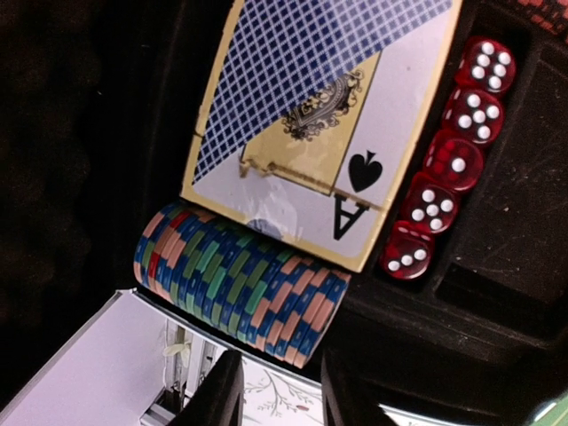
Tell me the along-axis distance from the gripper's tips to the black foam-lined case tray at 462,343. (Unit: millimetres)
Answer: Around 13 millimetres.
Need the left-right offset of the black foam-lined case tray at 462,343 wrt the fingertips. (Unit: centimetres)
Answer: 8.3 centimetres to the right.
